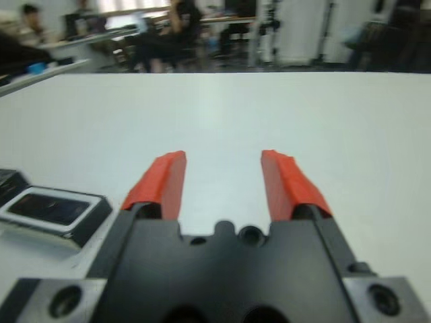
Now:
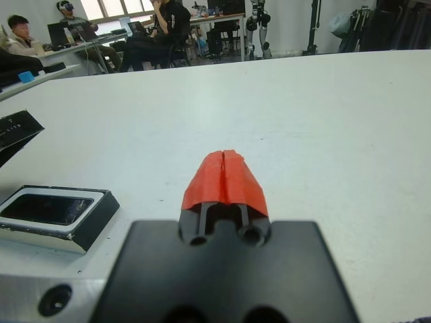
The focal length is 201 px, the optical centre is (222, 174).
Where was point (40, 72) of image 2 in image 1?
[50, 64]
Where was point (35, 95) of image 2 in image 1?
[44, 88]
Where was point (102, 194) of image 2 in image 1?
[99, 199]
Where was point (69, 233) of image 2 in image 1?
[68, 232]
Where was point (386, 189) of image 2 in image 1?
[351, 215]
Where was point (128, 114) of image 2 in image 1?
[131, 118]
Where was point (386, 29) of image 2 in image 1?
[395, 44]
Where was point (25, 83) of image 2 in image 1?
[36, 75]
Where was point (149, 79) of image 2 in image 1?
[157, 82]
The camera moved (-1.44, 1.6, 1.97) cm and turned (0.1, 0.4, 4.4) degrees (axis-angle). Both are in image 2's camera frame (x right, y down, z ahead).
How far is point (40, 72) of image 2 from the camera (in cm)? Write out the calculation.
Same point in image 1: (50, 64)
Lens distortion: too large to triangulate
Depth by eye ≈ 95.6 cm
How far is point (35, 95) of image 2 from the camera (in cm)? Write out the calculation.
Same point in image 1: (44, 88)
Lens distortion: small
Without the rotation = (44, 88) rotated by (-0.1, -0.4, -4.4) degrees = (35, 102)
Parallax in y = 102 − 95 = 7 px, too small to triangulate
Depth by eye ≈ 61.0 cm
